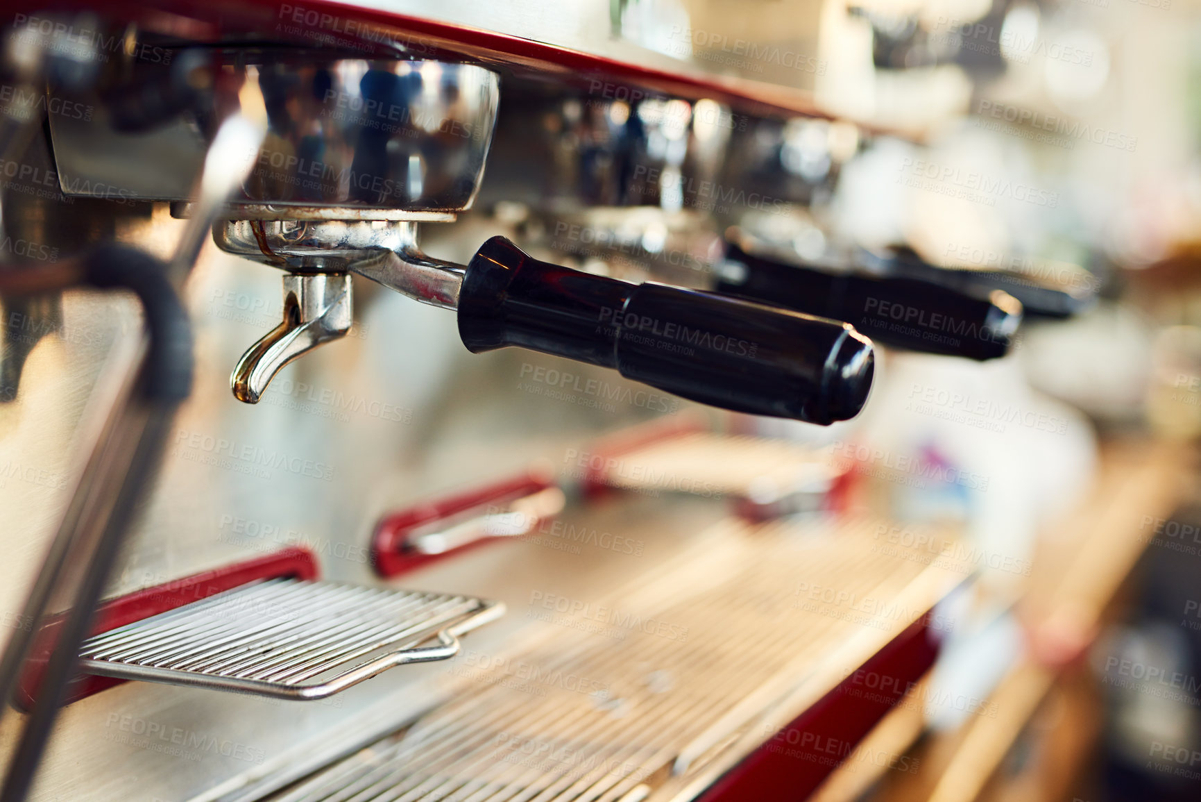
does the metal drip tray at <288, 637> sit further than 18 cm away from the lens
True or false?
true
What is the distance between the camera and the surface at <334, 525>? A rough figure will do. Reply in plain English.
Relative to the camera, the surface at <334, 525> sits at a depth of 53 cm.
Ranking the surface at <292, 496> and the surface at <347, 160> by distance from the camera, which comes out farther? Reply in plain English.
Comparing the surface at <292, 496> with the surface at <347, 160>, the object at greater depth is the surface at <292, 496>.
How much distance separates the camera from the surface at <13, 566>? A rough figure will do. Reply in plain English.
The surface at <13, 566> lies at roughly 41 cm from the camera.
